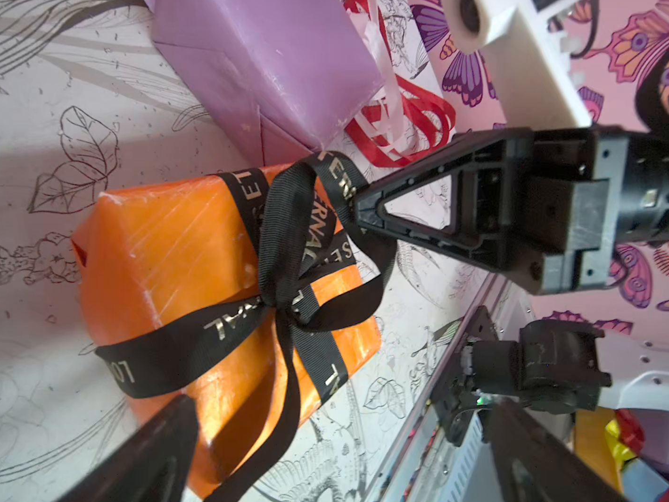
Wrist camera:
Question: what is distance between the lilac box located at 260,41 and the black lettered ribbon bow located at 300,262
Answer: ~14.0 centimetres

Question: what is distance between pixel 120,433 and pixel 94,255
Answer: ~10.8 centimetres

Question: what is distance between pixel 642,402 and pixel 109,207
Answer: ~45.0 centimetres

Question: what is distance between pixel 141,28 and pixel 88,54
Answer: ~4.6 centimetres

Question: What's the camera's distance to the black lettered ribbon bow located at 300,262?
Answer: ~16.7 centimetres

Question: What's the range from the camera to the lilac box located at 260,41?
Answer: ~20.1 centimetres

